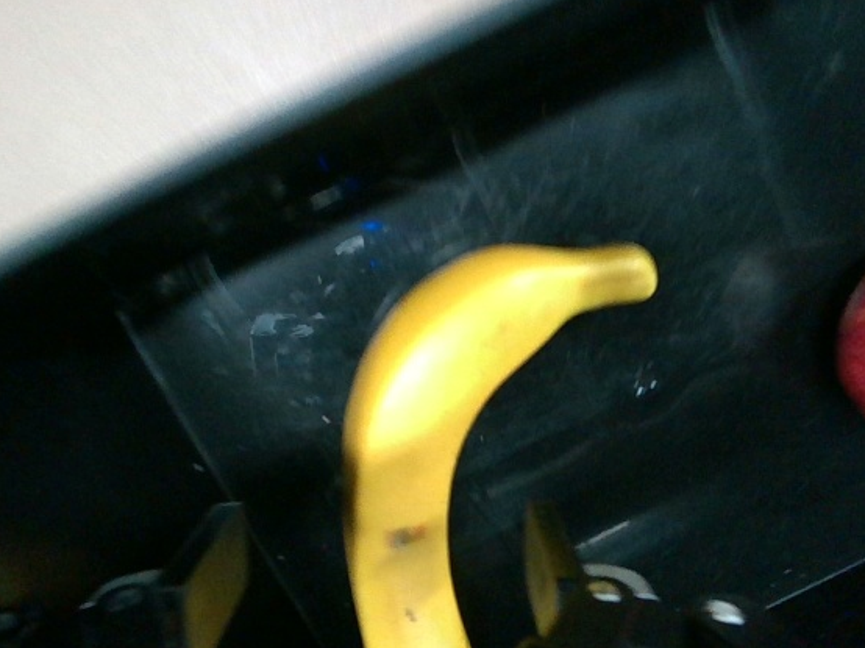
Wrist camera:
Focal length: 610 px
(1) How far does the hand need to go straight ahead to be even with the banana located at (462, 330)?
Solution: Measured along the approach axis, the fingertips are short of the banana located at (462, 330) by 1.0 cm.
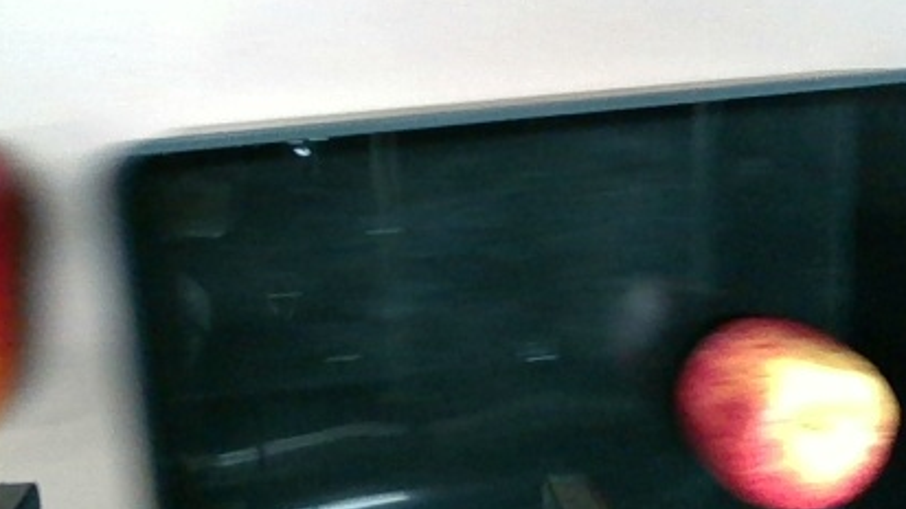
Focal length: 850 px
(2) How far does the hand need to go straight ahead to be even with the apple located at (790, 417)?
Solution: Measured along the approach axis, the fingertips are short of the apple located at (790, 417) by 16.0 cm.
